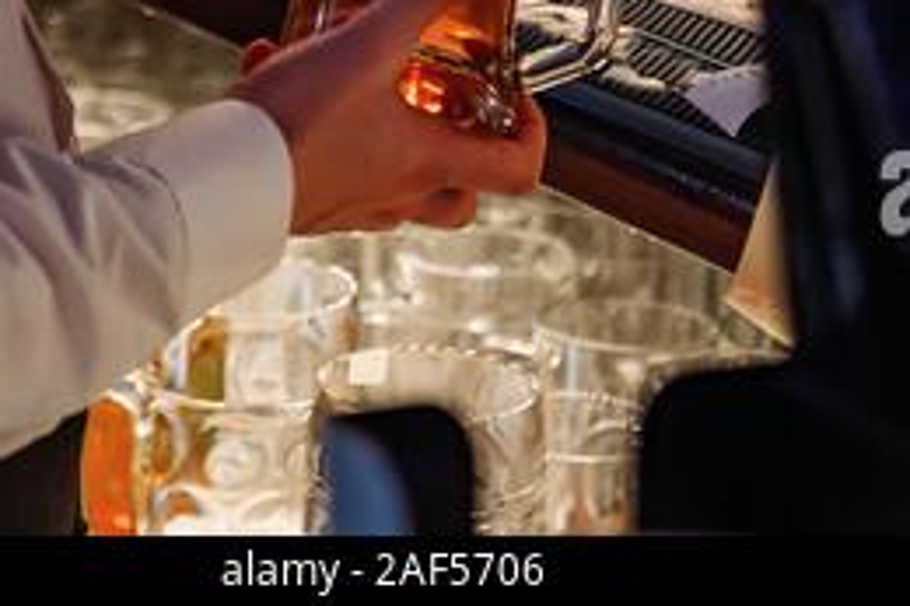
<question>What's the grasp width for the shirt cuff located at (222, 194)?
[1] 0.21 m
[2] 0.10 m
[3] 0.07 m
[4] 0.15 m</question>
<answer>[3] 0.07 m</answer>
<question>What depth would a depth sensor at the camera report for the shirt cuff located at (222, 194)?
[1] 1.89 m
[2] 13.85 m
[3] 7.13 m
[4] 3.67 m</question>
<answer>[1] 1.89 m</answer>
